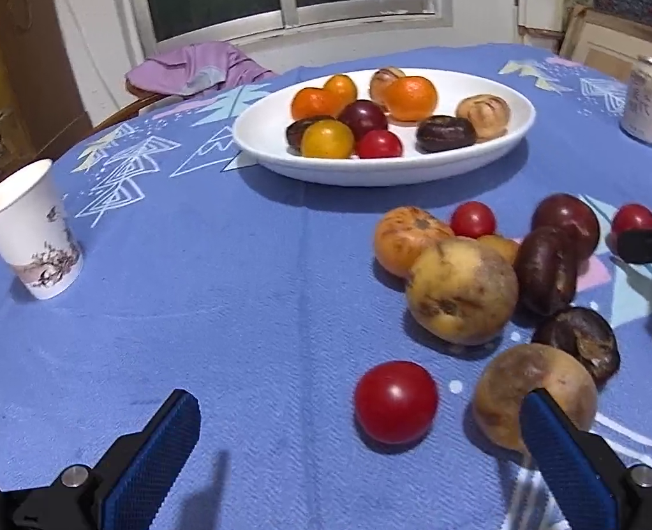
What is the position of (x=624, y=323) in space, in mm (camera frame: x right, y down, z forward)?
(148, 28, 153)

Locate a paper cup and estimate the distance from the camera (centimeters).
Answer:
(29, 230), 20.6 centimeters

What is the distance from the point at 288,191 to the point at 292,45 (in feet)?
3.906

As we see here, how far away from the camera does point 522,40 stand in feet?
4.134

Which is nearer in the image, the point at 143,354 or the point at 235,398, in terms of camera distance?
the point at 235,398

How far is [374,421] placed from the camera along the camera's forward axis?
12.4cm

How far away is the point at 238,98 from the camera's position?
48.5 cm

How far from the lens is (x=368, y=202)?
0.258 meters

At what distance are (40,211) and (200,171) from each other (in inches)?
6.22

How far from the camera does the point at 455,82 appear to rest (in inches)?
14.53

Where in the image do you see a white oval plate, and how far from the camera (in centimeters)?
(504, 145), 22.7 centimeters

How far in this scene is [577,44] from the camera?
44.14 inches

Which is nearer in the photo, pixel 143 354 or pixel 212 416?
pixel 212 416

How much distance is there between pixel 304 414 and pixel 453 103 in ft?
1.111

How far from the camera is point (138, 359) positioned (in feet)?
0.604

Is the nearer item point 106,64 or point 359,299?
point 359,299

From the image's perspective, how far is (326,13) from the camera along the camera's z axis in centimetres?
125.0

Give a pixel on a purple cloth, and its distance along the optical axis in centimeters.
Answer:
(193, 68), 96.3 centimeters

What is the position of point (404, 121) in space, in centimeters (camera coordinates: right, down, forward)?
(6.8, -13.0, 33.3)

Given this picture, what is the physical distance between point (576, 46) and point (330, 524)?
1697mm

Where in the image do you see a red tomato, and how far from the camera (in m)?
(635, 218), 0.169 m
